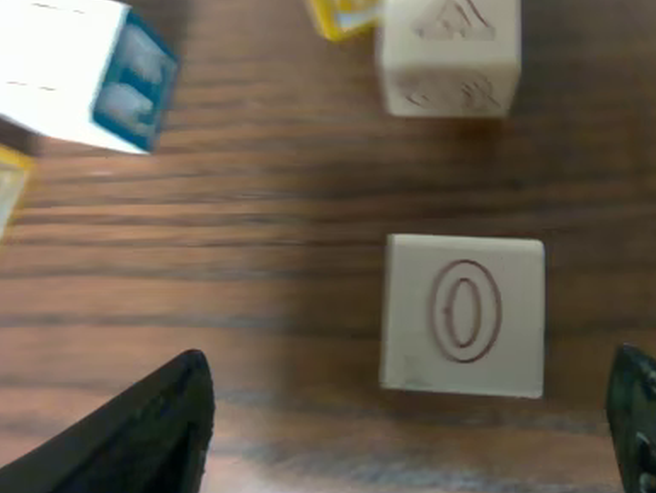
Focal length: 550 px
How far apart are the fingertips and the O-marked block at pixel [460, 314]?
roughly 2 centimetres

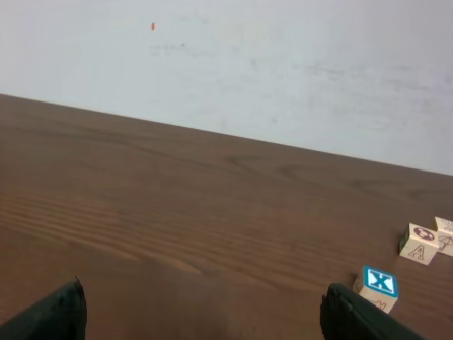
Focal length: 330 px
How far apart are the fingertips and the blue cube at pixel [379, 286]?
roughly 26 centimetres

